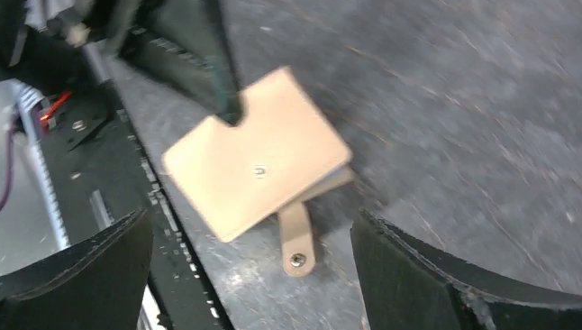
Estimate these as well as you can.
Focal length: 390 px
camera to pixel column 79, row 131 distance pls
Answer in a sentence.
Answer: The distance from the camera to pixel column 79, row 131 is 400 mm.
If I'm looking through this camera, how far away is pixel column 435, row 82? Answer in a sentence.
Answer: From the look of it, pixel column 435, row 82 is 291 mm from the camera.
How much distance separates the camera from pixel column 122, row 5? Answer in a sentence.
Answer: The scene depth at pixel column 122, row 5 is 197 mm.
